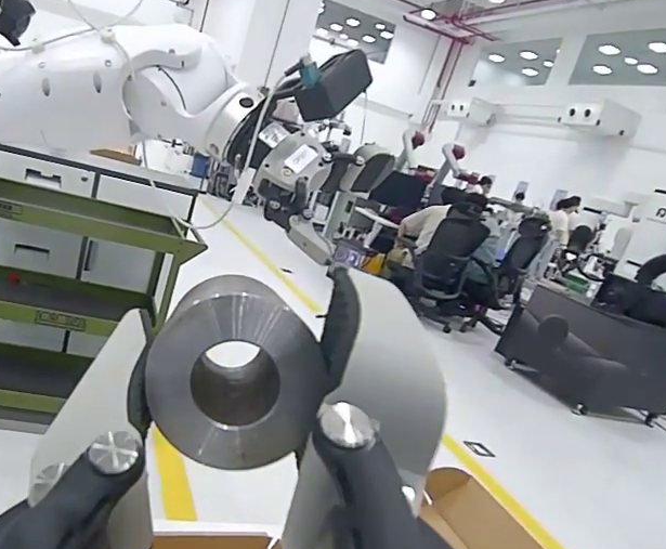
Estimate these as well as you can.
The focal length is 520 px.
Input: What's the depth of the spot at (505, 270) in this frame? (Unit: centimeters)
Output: 419.1 cm from the camera.
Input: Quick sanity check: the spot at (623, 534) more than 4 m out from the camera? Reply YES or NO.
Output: NO.
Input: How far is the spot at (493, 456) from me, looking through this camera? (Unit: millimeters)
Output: The spot at (493, 456) sits about 2562 mm away.
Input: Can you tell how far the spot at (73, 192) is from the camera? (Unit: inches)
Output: That's 63.7 in.
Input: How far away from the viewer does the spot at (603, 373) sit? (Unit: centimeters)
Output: Its depth is about 329.6 cm.
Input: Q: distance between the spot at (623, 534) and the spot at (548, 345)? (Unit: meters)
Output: Around 1.386 m, point to point.
